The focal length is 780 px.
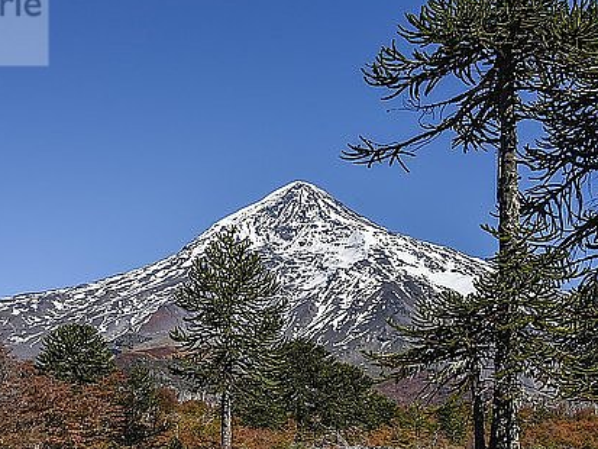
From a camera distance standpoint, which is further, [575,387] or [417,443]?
[417,443]

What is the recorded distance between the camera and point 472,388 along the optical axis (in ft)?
42.7

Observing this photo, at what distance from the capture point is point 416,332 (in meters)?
12.6

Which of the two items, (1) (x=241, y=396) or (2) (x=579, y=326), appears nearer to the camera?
(2) (x=579, y=326)

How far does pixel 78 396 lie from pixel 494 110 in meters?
15.0

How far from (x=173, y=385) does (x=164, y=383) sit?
16.4 ft

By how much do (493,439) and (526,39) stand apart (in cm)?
684

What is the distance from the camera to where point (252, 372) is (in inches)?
1054

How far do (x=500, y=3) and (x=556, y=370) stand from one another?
6.11 metres

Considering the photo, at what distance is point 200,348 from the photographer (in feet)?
88.4

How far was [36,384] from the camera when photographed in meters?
20.8

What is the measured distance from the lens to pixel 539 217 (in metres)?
8.38

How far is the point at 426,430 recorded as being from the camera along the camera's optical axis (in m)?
45.1

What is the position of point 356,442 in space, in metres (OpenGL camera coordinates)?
(2.82, -10.62, -37.90)

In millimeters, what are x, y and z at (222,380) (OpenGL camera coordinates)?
(-2622, -5318, -26459)

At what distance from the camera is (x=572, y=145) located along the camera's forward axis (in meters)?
7.10

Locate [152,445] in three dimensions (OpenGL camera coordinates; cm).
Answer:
(-536, -810, -2822)

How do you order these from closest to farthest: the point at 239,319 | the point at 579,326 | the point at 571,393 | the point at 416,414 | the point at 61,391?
the point at 571,393 → the point at 579,326 → the point at 61,391 → the point at 239,319 → the point at 416,414

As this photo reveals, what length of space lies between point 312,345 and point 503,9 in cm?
3144

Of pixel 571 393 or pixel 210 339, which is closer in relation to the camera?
pixel 571 393

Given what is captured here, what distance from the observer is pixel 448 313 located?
41.9 feet

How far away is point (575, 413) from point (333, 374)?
24914 mm

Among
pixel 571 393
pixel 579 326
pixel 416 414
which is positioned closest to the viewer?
pixel 571 393
